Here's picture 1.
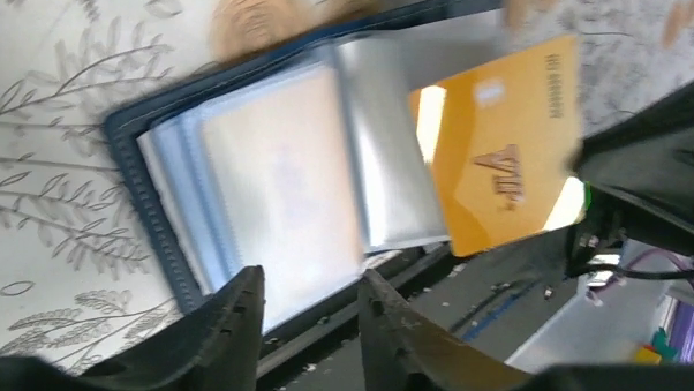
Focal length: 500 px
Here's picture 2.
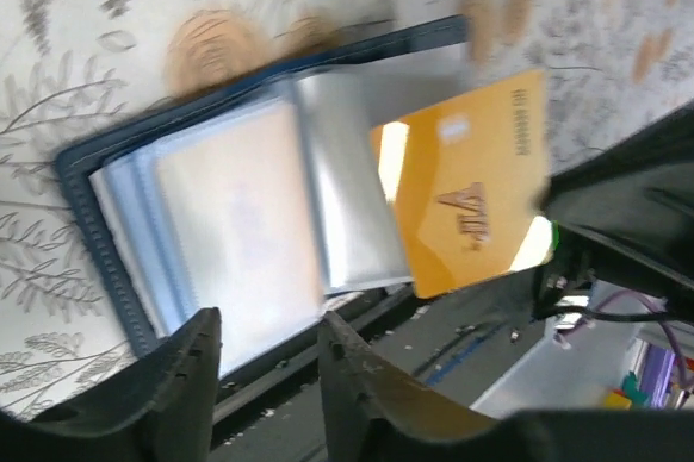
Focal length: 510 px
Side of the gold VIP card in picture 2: right.
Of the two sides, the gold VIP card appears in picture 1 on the right.
